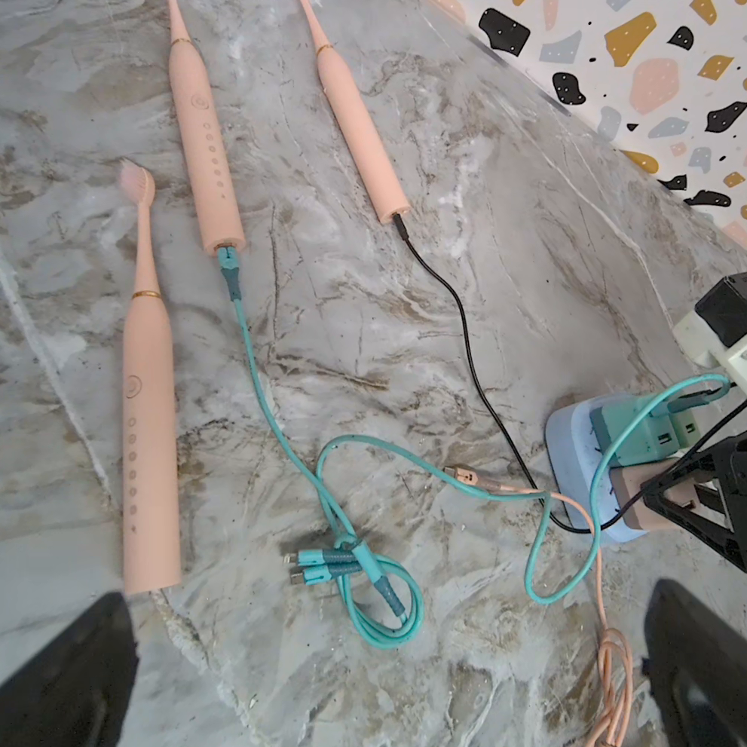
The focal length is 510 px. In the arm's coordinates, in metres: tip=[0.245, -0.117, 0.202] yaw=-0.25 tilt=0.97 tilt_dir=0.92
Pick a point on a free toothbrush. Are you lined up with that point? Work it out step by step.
Free toothbrush: pixel (151, 467)
Where the gripper would land if lowered straight down: (186, 578)
Gap right in the image ~ -0.026 m
Gap up in the image ~ 0.046 m
Image right, in the arm's axes = (cos(yaw), sin(yaw)) = (cos(-0.25), sin(-0.25)) = (0.969, -0.247)
Image up, in the arm's axes = (-sin(yaw), cos(yaw)) = (0.247, 0.969)
Move = gap right * image right + gap up * image up = -0.026 * (0.969, -0.247) + 0.046 * (0.247, 0.969) = (-0.014, 0.051) m
Goal = tip + move = (0.245, -0.117) + (-0.014, 0.051) = (0.231, -0.066) m
Distance to move = sqrt((-0.014)**2 + 0.051**2) = 0.053 m
Lined up (within 0.02 m)? 0.053 >= 0.02, so no
